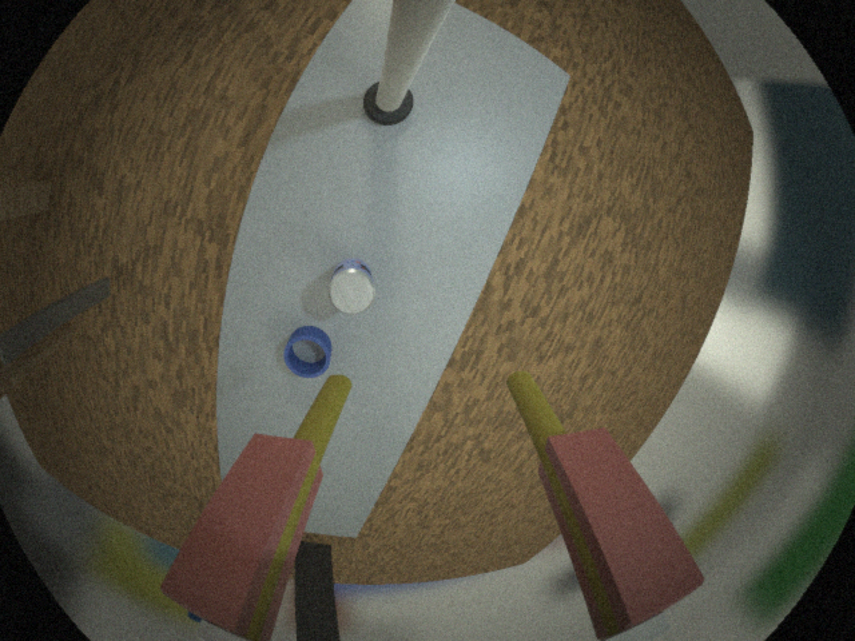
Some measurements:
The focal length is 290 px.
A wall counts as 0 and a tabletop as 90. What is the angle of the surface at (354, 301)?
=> About 90°
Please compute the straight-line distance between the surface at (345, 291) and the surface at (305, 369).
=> About 22.0 centimetres
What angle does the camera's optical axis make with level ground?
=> About 64°
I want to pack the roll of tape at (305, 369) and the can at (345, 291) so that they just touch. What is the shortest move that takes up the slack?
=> About 8.8 centimetres
